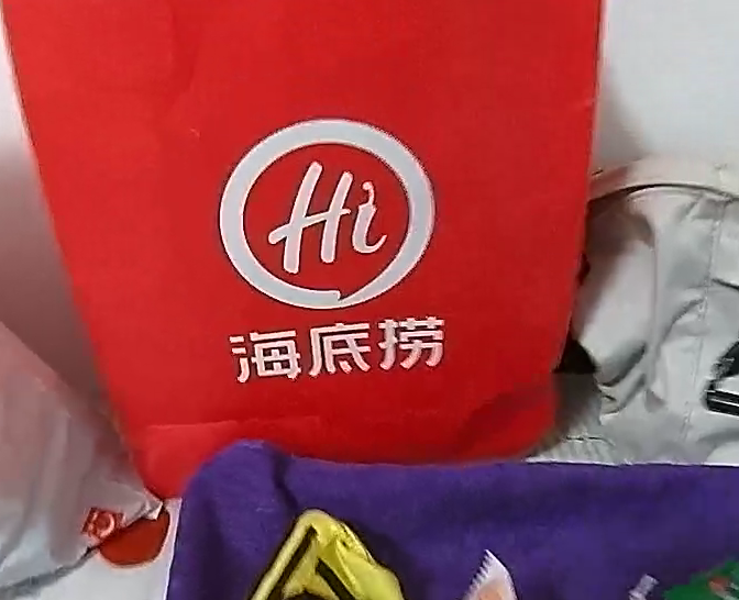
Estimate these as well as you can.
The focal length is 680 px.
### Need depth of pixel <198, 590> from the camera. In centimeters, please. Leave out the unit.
26.3

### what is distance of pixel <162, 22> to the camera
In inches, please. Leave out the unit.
8.9

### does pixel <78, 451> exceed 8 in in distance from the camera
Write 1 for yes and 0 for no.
1

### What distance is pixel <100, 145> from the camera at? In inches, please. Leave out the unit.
9.7

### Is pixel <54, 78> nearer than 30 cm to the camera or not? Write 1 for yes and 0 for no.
1

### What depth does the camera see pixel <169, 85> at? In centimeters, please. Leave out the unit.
23.9

